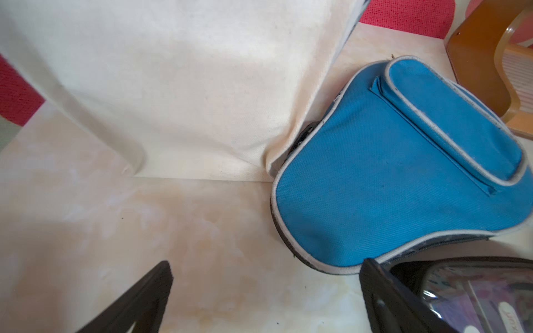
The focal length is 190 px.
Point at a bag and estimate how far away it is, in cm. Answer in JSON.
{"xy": [408, 175], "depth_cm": 14.3}
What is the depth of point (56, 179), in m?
0.155
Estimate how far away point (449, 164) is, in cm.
15.2
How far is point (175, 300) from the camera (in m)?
0.128
